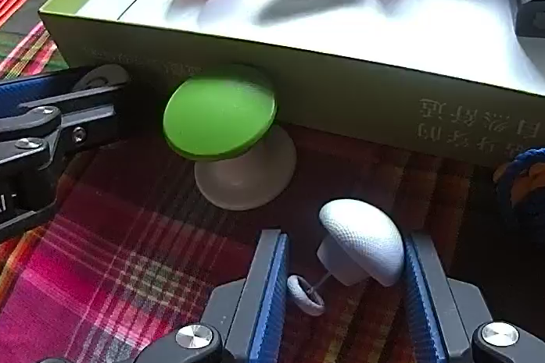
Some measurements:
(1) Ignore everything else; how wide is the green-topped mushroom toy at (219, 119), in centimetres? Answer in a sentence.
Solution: The span of the green-topped mushroom toy at (219, 119) from edge to edge is 2.5 centimetres.
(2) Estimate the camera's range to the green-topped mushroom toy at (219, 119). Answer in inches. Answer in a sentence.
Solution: The depth of the green-topped mushroom toy at (219, 119) is 5.0 inches.
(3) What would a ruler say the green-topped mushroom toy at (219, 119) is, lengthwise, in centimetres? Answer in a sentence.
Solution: Based on the photo, the length of the green-topped mushroom toy at (219, 119) is estimated at 4.2 centimetres.
